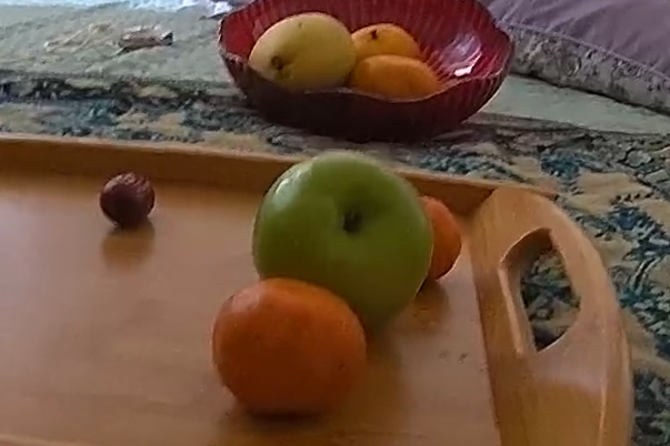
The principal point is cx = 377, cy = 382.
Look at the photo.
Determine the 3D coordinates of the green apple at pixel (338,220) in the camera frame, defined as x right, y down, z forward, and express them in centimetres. [-0.4, -3.0, 24.4]
